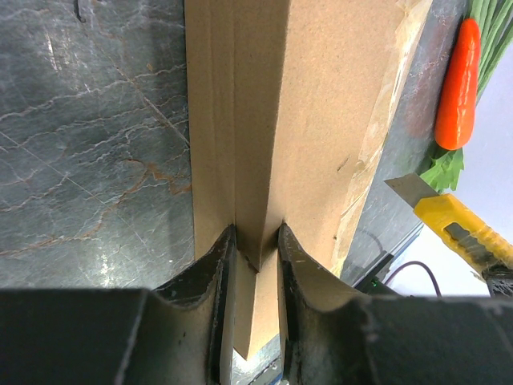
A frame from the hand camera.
1. If the carrot were pushed sideways toward the image's middle, would it go right or left?
left
2. Is the carrot closer to the image's left edge than to its right edge?
no
